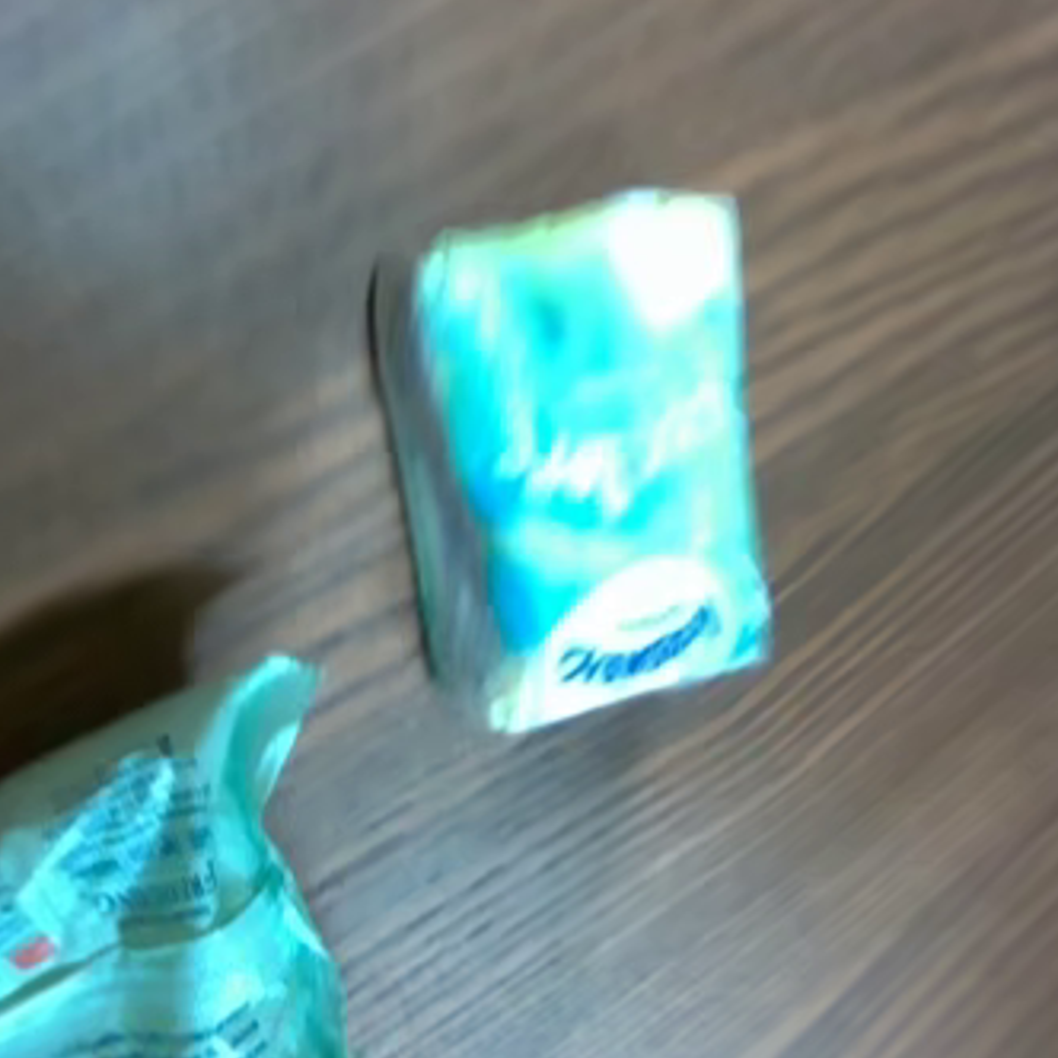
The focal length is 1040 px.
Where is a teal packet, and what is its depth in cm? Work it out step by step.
Pixel: (559, 320)
Edge pixels: (542, 218), (628, 694)
Apparent size = √((628 − 542)² + (694 − 218)²) = 484 px
True size ≈ 7.2 cm
Depth = focal length × true size / apparent size = 1040 × 7.2 / 484 = 15.5 cm
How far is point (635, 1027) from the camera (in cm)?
20.4
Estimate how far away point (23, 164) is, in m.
0.144
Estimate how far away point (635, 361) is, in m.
0.149
